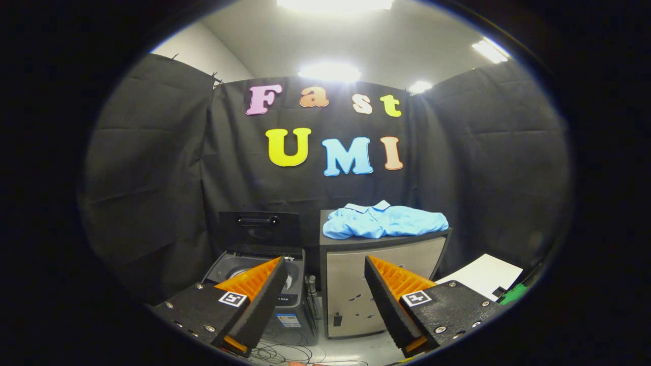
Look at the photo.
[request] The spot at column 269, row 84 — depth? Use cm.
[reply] 101.9 cm.
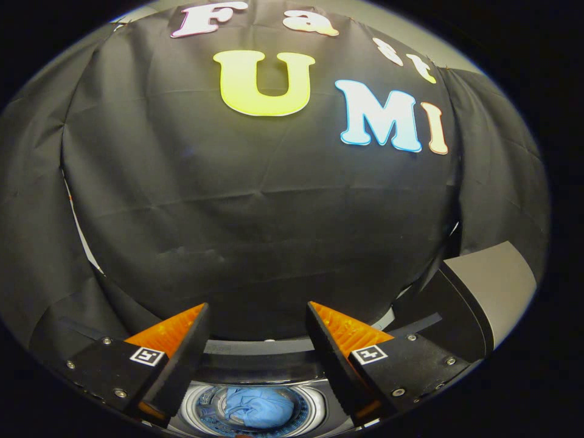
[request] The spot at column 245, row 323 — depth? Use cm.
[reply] 74.7 cm.
